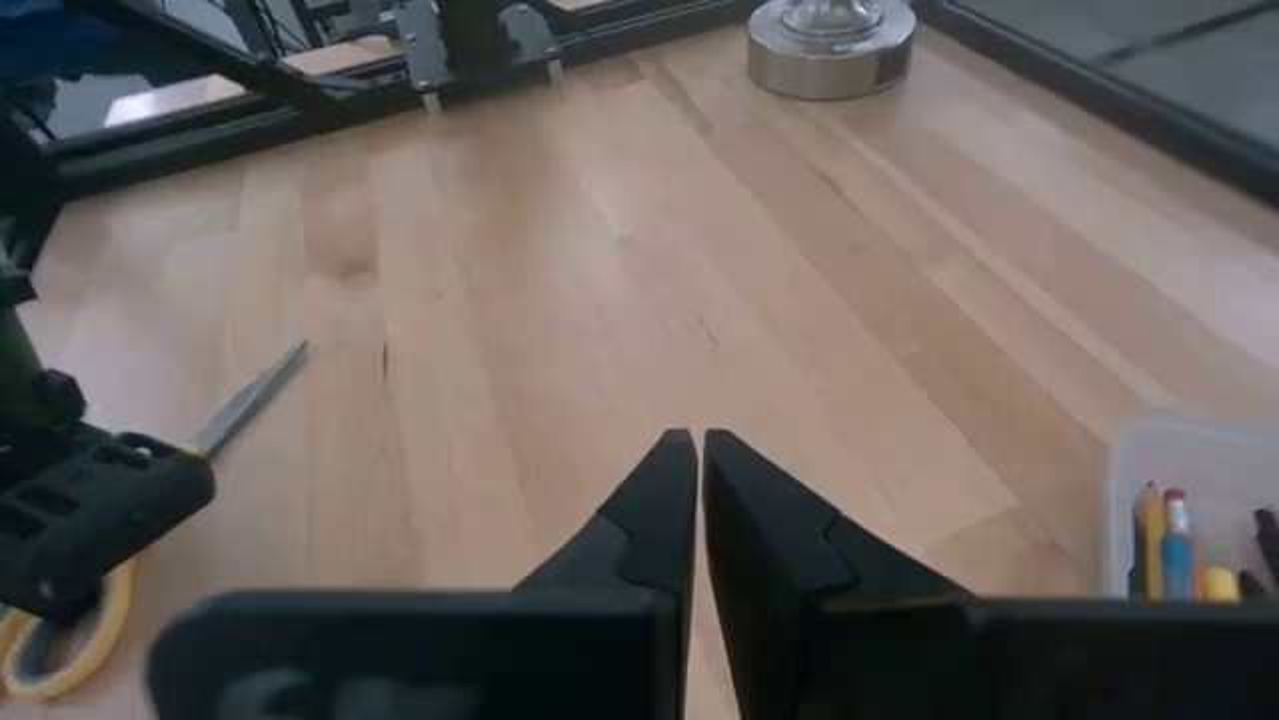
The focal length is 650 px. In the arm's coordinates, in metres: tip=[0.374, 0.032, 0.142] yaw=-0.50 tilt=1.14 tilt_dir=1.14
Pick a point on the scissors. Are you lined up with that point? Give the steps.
Scissors: pixel (36, 681)
Spot straight below the gripper: below the picture
Gap right in the picture: about -0.264 m
Gap up in the picture: about 0.022 m
Picture right, in the arm's axes = (cos(yaw), sin(yaw)) = (cos(-0.50), sin(-0.50)) = (0.878, -0.479)
Picture up, in the arm's axes = (-sin(yaw), cos(yaw)) = (0.479, 0.878)
Move = gap right * picture right + gap up * picture up = -0.264 * (0.878, -0.479) + 0.022 * (0.479, 0.878) = (-0.221, 0.146) m
New position = tip + move = (0.374, 0.032) + (-0.221, 0.146) = (0.153, 0.178) m
Distance to move = sqrt((-0.221)^2 + 0.146^2) = 0.265 m
Lined up (within 0.02 m)? 0.265 >= 0.02, so no
